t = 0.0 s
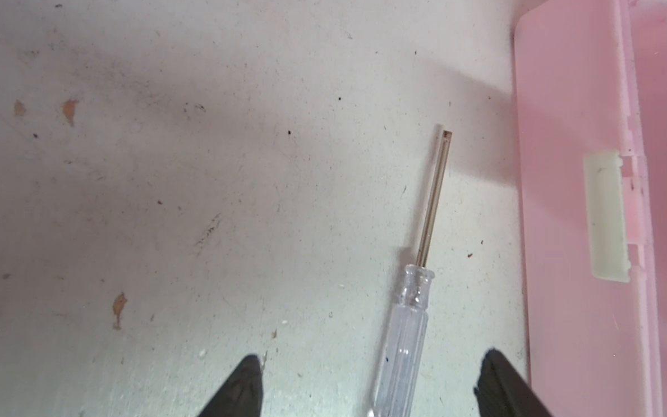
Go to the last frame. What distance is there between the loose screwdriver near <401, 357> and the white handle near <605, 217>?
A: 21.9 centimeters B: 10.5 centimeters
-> B
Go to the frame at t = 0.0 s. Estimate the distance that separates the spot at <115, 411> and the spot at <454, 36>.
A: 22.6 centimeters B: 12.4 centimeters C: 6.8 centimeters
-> A
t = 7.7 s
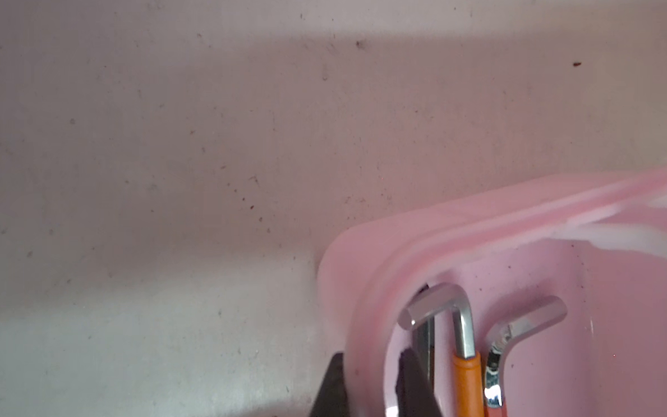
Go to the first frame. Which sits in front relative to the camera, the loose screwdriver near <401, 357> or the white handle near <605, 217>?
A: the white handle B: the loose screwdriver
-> A
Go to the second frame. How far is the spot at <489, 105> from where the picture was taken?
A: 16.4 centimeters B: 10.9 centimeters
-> A
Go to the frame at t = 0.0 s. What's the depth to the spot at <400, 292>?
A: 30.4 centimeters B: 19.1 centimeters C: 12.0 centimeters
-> B
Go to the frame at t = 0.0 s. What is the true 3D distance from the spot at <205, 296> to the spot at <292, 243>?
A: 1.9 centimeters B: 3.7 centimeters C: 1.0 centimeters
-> B
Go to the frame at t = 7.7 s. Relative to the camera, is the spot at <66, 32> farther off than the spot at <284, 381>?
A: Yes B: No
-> B
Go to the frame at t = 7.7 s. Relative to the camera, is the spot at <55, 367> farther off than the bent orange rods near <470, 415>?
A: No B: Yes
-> A
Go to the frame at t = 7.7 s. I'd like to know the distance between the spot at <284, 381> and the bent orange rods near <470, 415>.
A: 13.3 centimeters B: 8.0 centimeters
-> B
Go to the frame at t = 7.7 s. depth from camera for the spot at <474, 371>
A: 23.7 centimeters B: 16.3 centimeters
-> B
